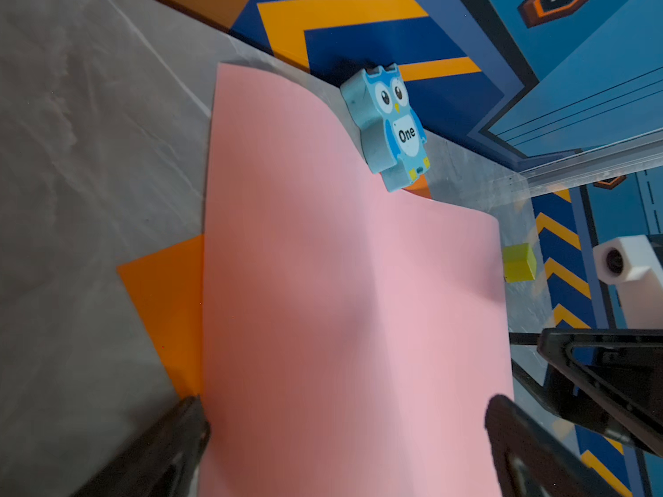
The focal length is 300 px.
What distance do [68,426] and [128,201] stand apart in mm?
60

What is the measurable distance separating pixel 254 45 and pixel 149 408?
166mm

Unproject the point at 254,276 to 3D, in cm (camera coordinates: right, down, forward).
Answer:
(-3.1, 1.1, 12.2)

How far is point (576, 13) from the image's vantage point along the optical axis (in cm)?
17.4

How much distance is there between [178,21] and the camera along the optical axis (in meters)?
0.12

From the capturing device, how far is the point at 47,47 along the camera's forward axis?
89 mm

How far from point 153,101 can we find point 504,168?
1.459 feet

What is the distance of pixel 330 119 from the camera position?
0.16m

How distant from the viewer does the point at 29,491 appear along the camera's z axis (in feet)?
0.25

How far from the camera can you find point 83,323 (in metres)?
0.09

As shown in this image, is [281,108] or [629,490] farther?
[629,490]

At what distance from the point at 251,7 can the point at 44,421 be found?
0.541 feet

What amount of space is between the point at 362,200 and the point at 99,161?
4.72 inches

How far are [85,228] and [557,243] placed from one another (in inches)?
26.65

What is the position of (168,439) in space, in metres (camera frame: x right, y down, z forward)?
(-0.041, 0.046, 0.079)

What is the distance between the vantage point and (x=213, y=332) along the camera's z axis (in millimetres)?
109

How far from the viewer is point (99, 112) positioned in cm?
9.6

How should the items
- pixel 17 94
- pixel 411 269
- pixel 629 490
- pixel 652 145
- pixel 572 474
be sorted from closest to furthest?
pixel 572 474 < pixel 17 94 < pixel 411 269 < pixel 652 145 < pixel 629 490

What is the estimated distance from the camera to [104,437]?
0.09 m

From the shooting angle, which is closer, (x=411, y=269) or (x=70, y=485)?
(x=70, y=485)

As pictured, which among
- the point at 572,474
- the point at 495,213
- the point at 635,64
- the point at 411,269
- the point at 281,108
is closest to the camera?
the point at 572,474

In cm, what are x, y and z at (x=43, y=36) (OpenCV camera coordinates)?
(-8.3, -5.7, 8.9)

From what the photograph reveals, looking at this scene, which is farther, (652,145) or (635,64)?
(652,145)
